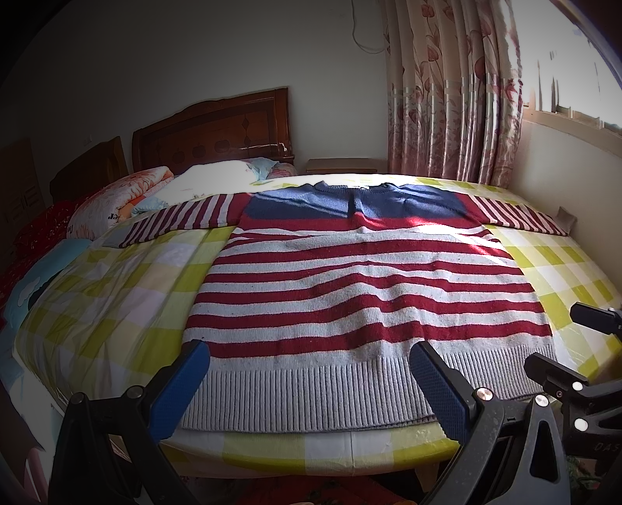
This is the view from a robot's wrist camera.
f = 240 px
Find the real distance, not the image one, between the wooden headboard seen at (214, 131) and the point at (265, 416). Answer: 1929 mm
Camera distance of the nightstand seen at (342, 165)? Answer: 1515 mm
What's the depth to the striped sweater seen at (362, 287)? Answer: 211 mm
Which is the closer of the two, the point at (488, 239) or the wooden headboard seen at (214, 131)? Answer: the point at (488, 239)
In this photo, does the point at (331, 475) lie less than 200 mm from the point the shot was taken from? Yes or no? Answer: yes
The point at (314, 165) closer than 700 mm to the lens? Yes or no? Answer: no
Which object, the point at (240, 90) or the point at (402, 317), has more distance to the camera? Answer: the point at (240, 90)
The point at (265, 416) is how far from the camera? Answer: 139 mm
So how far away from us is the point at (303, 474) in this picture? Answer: 114 mm
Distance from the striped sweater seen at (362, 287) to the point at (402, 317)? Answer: 46 mm
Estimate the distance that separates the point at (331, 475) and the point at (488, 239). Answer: 343 mm
